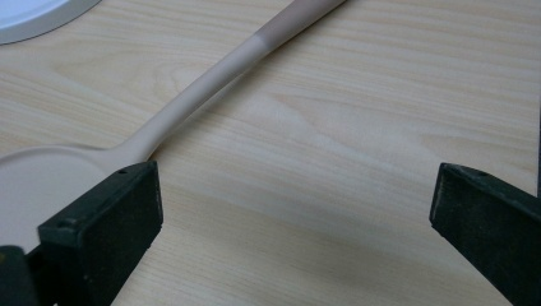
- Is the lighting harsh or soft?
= Soft and fairly dim
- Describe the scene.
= A beige utensil with a long handle and a wide, flat-looking head lies on a light wood-grain surface. Dark gripper fingers reach in from the left and right edges. Part of a pale, rounded object shows in the top left corner.
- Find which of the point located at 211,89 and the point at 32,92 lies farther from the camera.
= point at 32,92
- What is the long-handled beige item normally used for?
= Cooking or serving food
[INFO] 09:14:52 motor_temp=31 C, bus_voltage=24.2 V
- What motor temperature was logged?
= 31 C
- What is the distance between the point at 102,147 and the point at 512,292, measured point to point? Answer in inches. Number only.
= 7.7
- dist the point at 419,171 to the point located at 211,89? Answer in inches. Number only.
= 4.8
